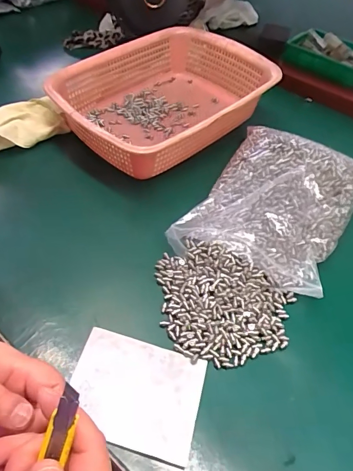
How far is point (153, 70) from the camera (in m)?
0.52
